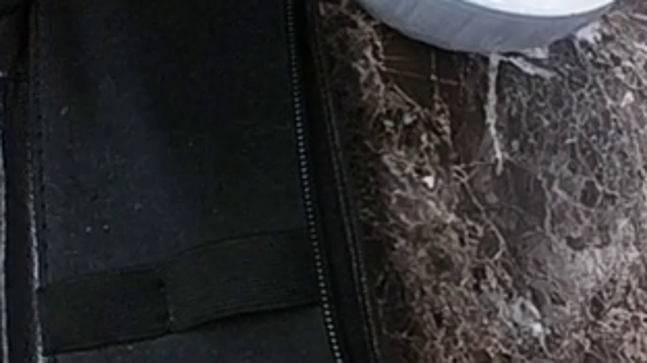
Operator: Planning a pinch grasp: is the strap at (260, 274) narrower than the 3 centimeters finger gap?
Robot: Yes.
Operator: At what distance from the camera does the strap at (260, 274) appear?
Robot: About 17.4 centimeters.
